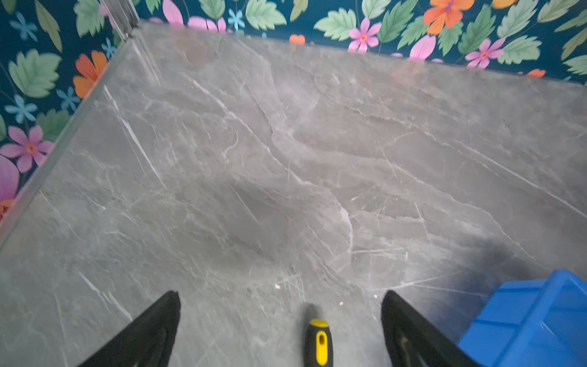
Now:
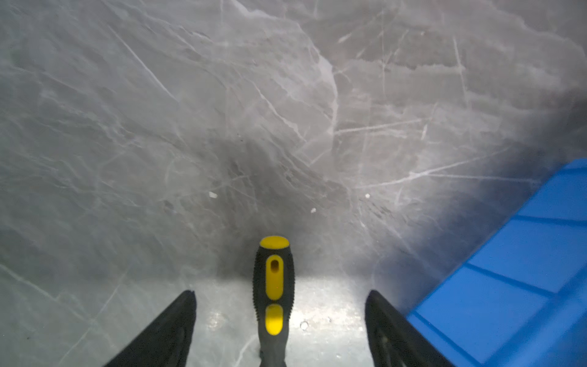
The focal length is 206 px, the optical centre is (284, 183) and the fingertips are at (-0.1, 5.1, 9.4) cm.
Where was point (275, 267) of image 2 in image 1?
[322, 340]
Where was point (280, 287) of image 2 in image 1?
[325, 356]
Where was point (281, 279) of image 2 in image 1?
[326, 350]
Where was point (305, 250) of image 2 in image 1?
[336, 333]
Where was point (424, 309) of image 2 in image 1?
out of view
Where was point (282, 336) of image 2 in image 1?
out of view
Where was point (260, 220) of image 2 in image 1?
[306, 307]
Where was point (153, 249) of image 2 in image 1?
[235, 322]
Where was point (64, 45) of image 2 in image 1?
[203, 191]
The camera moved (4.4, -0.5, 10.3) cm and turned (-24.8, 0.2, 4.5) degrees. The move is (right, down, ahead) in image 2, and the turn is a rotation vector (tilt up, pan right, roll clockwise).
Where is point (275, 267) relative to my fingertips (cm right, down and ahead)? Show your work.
Match in image 1: (322, 340)
Lens distortion: small
Without the rotation = (322, 340) rotated by (24.8, -0.2, -4.5) degrees = (321, 226)
Shift in x = 321 - 275 = 46 px
Pixels from centre = 321 - 284 = 37 px
Depth = (focal length · move right - pixels from centre · move ahead) / shift = (206 · 4.4 - 37 · 10.3) / 46 = (906.4 - 381.1) / 46 = 525.3 / 46 = 11.4 cm
Right of the camera ≈ -0.5 cm
Down from the camera ≈ 4.3 cm
From the fingertips = (right, down, depth) - fingertips = (-0.5, 4.3, 11.4) - (-0.1, 5.1, 9.4) = (-0.4, -0.8, 2.0) cm
Between the fingers? no
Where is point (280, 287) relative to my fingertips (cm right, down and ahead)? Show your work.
Match in image 1: (325, 356)
Lens distortion: small, but non-square pixels can throw off triangulation
Depth by eye ≈ 11.0 cm
Right of the camera ≈ -0.2 cm
Down from the camera ≈ 5.2 cm
From the fingertips = (right, down, depth) - fingertips = (-0.2, 5.2, 11.0) - (-0.1, 5.1, 9.4) = (-0.1, 0.1, 1.6) cm
Between the fingers? maybe
